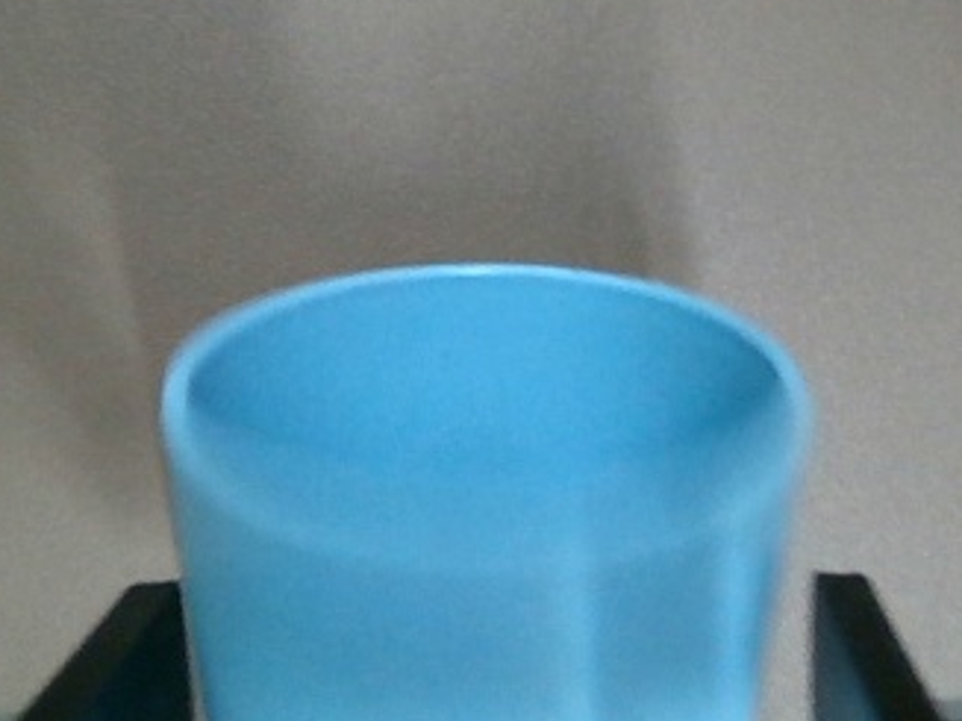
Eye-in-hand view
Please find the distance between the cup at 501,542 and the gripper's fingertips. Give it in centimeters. Something like 6.1 centimetres.
